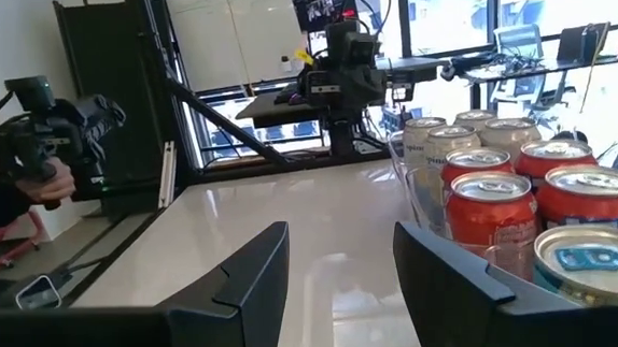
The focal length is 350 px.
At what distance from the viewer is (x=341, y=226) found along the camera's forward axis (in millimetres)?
490

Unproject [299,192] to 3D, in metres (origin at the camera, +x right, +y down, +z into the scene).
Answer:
(-0.016, 0.035, 0.632)

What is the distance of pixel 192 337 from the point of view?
0.041 metres

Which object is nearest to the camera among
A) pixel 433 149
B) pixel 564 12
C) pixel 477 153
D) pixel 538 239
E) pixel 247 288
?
pixel 247 288

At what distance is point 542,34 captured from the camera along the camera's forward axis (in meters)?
3.022

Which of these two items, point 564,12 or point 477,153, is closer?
point 477,153

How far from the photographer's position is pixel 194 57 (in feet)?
12.292

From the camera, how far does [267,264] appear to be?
2.95 inches

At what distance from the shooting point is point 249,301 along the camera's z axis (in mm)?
62

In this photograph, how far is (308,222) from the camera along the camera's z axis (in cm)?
51.6

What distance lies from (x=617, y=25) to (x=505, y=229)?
3.532m

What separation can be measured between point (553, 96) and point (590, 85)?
301mm

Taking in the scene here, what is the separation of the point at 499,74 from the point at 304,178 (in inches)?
92.66

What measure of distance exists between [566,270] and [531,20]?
3.720 meters

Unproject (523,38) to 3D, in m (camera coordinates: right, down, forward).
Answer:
(1.875, -1.184, 3.002)

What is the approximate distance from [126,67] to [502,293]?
268.5 centimetres

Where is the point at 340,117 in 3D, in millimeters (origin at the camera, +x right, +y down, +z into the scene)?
(68, -118, 740)

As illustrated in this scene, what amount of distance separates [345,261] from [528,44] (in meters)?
3.433

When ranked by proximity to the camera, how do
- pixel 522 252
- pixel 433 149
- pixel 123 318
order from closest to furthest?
pixel 123 318 < pixel 522 252 < pixel 433 149

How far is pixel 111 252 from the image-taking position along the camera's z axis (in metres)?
0.549

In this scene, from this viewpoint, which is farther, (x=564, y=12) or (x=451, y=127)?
(x=564, y=12)

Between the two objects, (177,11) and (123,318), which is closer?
(123,318)

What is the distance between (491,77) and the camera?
2.466m
